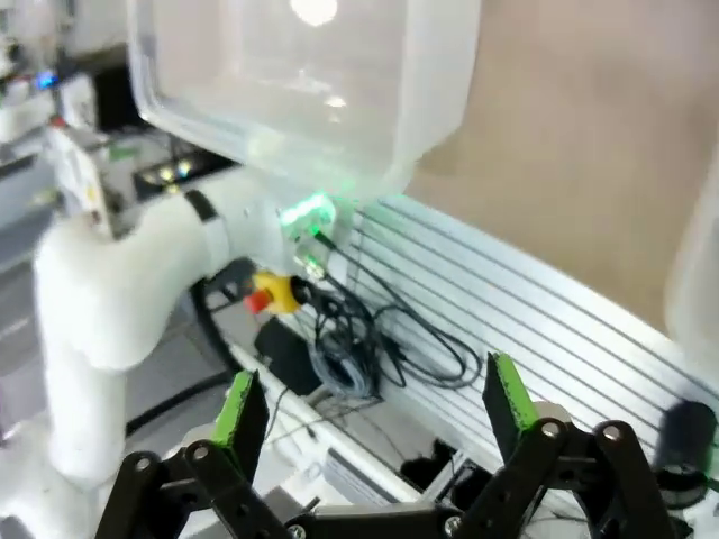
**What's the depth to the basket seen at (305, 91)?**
~0.331m.

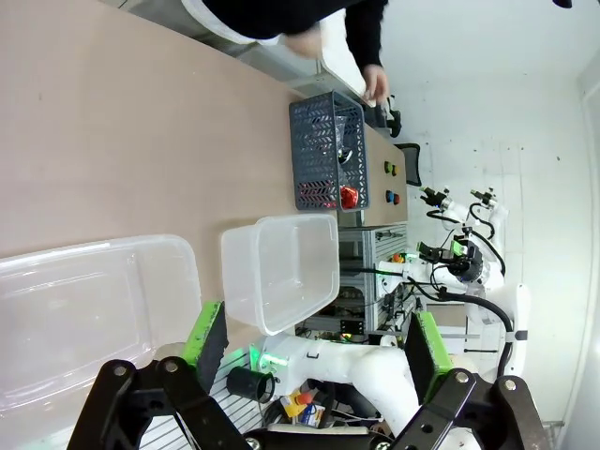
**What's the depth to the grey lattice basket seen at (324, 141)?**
~0.773m.

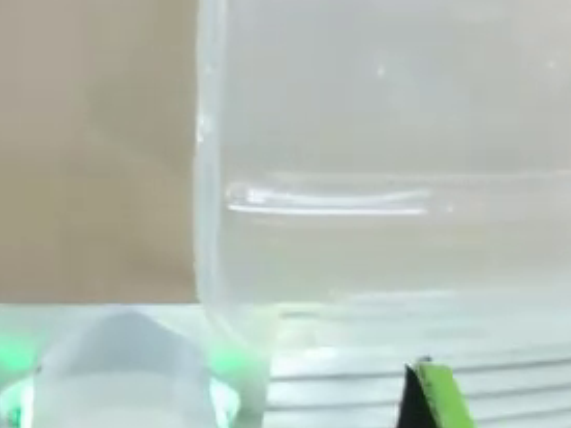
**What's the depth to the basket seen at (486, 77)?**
~0.409m.

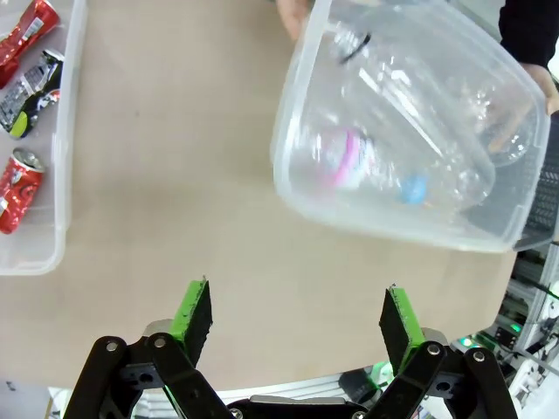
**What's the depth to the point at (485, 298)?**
~0.663m.

